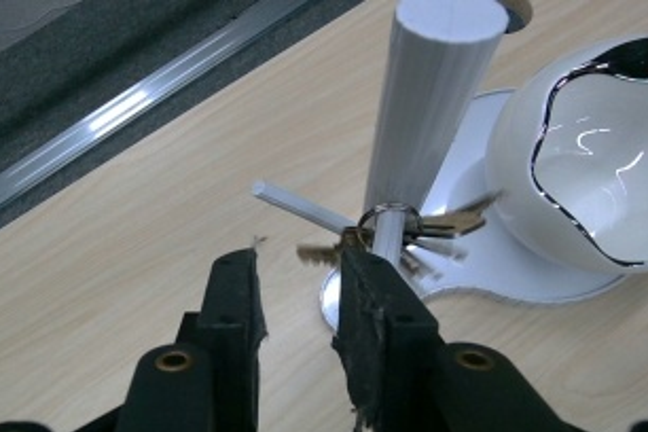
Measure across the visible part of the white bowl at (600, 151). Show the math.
Physical size ≈ 12.2 cm
Edge pixels: (599, 45), (599, 270)
Apparent size = 270 - 45 = 225 px
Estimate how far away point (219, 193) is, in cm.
37.7
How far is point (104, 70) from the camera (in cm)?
125.4
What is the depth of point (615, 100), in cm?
28.9
